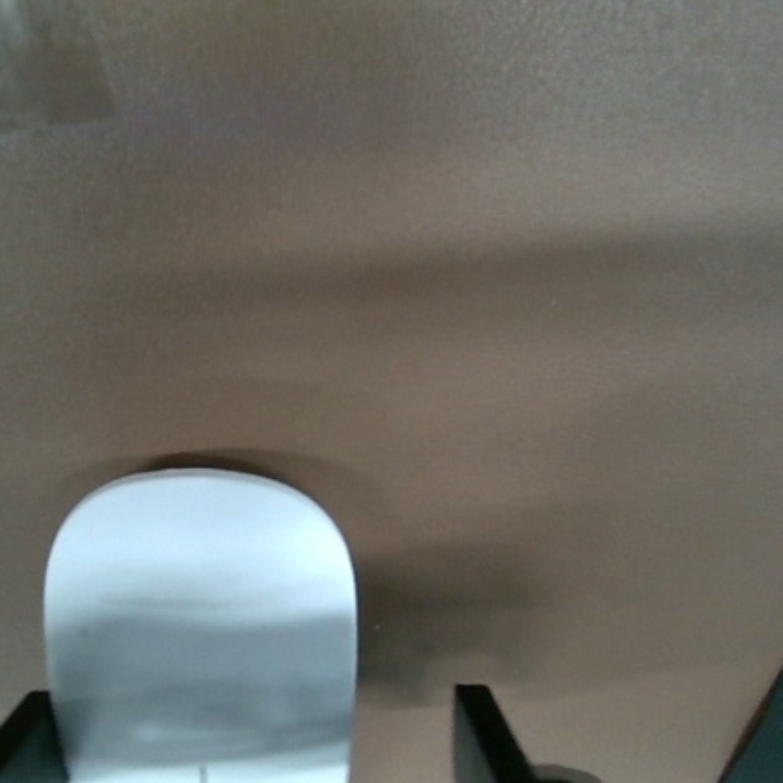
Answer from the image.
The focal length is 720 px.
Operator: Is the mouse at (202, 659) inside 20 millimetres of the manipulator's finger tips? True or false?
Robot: false
